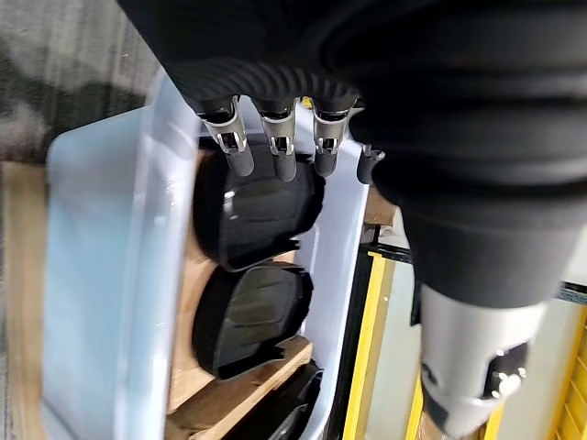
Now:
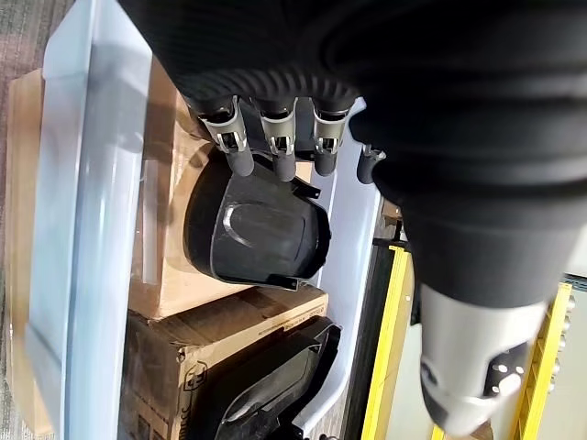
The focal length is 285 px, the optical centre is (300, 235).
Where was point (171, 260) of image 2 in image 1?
[181, 365]
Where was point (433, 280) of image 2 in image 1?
on the gripper
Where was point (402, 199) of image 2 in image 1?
on the gripper
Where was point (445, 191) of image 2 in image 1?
on the gripper
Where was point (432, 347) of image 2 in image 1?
on the gripper
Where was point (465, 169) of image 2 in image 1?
on the gripper
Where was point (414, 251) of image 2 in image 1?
on the gripper
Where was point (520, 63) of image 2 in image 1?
on the gripper
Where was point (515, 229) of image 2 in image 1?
on the gripper
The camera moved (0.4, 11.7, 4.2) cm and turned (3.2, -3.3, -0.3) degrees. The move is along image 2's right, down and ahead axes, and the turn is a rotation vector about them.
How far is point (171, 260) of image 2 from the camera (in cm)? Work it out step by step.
Match in image 1: (181, 365)
Lens distortion: small
Corrected for the turn = (181, 365) rotated by (-3.2, 3.3, 0.3) degrees = (196, 381)
Parallax in y = 381 - 260 = 121 px
Pixels from centre = 381 - 235 = 146 px
Depth = (focal length * move down - pixels from centre * move ahead) / parallax = (285 * 11.7 - 146 * 4.2) / 121 = (3334.5 - 613.2) / 121 = 2721.3 / 121 = 22.5 cm
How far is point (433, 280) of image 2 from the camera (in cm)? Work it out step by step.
Match in image 1: it moves with the camera, so can't triangulate
Estimated depth: about 6.0 cm
